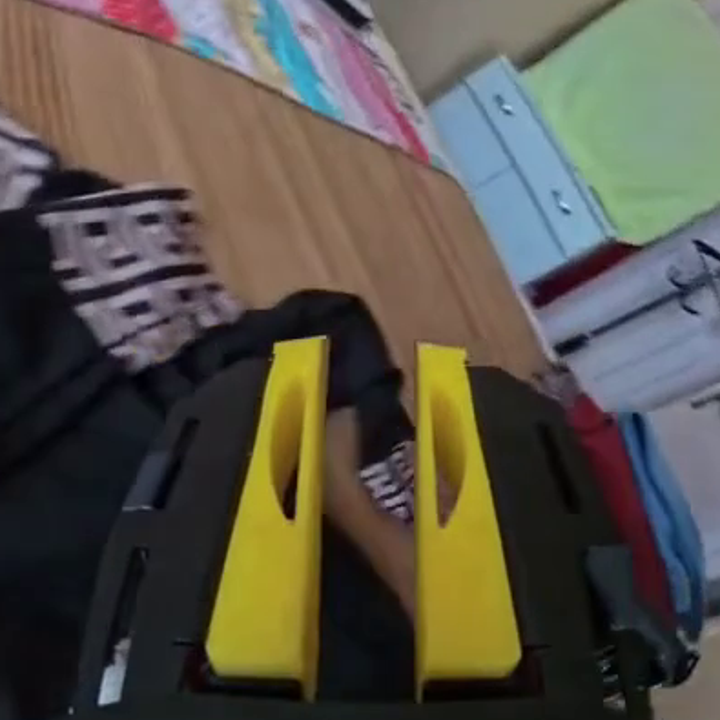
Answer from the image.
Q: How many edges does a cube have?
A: Twelve edges
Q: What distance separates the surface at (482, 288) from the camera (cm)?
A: 103.2 cm.
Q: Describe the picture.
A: A gripper with yellow jaws is over a black garment with patterned bands on a wooden surface, with pale drawers and colorful fabrics in the background.
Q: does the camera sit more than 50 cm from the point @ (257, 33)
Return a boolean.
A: True
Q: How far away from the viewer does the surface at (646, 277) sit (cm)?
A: 234.7 cm.
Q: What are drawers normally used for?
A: Storing things
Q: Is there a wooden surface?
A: Yes, there is.
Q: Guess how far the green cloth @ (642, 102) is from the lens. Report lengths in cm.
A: 208.7 cm.
